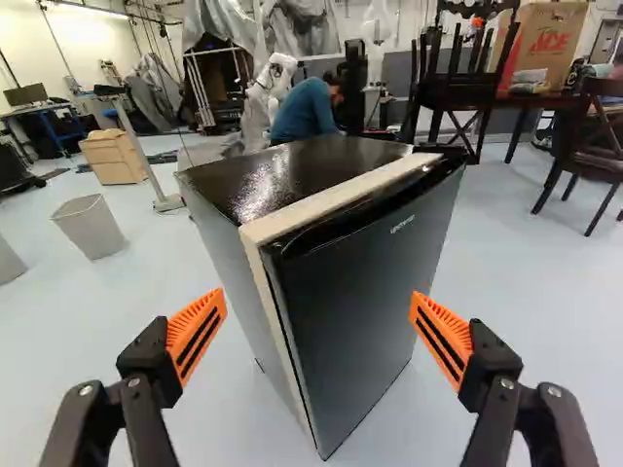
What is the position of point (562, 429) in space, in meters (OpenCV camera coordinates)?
(0.090, 0.070, 0.082)

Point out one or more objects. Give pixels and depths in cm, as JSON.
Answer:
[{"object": "fridge", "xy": [354, 293], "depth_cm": 37.1}]

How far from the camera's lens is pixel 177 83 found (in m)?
6.175

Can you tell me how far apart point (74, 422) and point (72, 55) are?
833.9 centimetres

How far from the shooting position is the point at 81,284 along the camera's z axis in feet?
4.570

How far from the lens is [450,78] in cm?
163.6

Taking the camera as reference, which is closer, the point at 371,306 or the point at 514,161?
the point at 371,306

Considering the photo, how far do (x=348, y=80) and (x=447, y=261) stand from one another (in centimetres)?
194.0

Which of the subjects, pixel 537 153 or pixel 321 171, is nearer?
pixel 321 171

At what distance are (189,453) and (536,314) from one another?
4.791 ft

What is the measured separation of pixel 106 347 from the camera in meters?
1.030

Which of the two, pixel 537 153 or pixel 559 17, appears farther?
pixel 537 153

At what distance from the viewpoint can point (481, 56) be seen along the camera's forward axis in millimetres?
1769

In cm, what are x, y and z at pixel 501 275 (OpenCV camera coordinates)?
(96.9, 17.6, 123.6)

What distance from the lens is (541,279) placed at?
1197 mm

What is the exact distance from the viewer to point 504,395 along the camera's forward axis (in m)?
0.097

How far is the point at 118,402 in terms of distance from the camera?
0.099m

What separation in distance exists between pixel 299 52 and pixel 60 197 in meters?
3.575
